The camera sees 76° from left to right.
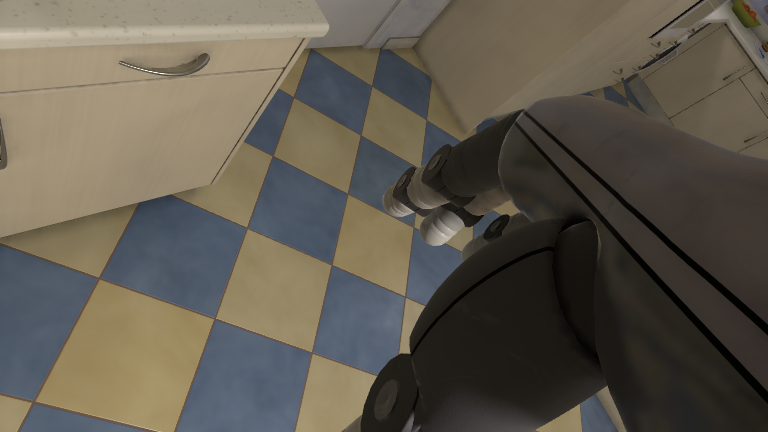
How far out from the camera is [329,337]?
1.716 metres

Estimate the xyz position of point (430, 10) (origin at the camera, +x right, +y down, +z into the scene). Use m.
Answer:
(0.237, -1.046, 2.526)

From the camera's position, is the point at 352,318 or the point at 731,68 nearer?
the point at 352,318

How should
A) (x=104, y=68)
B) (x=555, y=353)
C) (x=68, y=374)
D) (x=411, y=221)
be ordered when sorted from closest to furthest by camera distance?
(x=555, y=353) < (x=104, y=68) < (x=68, y=374) < (x=411, y=221)

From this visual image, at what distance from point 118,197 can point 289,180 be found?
2.295ft

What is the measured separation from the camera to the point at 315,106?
2160mm

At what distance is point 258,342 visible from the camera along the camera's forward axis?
1.568 meters

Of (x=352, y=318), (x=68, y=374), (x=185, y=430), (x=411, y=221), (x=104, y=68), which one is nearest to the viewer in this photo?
(x=104, y=68)

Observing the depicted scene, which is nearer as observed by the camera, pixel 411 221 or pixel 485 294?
pixel 485 294

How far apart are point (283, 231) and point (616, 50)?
7.005 feet

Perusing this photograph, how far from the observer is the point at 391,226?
2.106 meters

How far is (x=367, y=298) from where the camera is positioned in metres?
1.876

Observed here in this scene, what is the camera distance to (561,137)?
96mm

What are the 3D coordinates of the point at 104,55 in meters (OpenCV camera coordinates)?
(-0.455, -0.261, 0.808)

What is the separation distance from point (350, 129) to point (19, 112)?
1485 millimetres

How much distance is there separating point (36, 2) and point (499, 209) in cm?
220.8

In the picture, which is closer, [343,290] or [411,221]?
[343,290]

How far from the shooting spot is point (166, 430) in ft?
4.346

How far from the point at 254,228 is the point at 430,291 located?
0.778 metres

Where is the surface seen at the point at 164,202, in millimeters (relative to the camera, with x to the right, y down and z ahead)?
(-704, -43, 1593)

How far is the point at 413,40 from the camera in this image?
8.906 feet

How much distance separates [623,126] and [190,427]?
1.516 m

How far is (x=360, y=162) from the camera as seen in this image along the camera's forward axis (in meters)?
2.167
